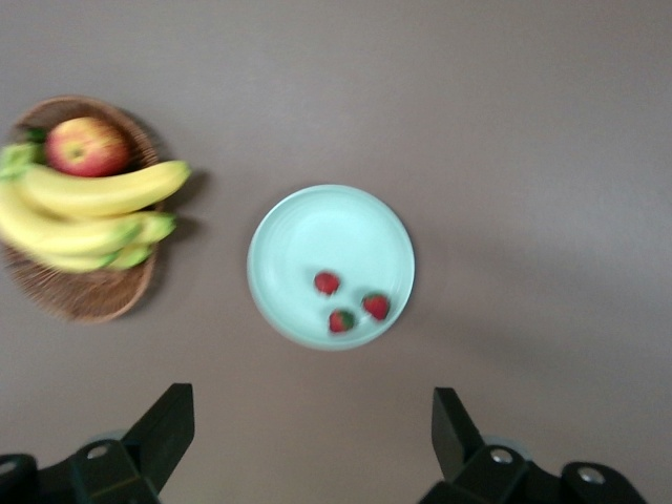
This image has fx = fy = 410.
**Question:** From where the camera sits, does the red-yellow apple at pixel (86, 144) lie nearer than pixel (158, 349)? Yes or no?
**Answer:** yes

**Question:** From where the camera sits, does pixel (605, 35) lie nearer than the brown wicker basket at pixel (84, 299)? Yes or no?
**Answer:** yes

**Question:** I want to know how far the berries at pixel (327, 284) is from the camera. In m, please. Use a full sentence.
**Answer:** The distance from the camera to the berries at pixel (327, 284) is 0.505 m.

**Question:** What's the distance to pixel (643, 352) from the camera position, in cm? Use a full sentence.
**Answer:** From the lens, pixel (643, 352) is about 49.5 cm away.

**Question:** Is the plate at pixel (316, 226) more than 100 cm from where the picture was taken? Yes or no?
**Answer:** no

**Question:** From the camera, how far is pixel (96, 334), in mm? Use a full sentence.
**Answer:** From where the picture was taken, pixel (96, 334) is about 570 mm away.

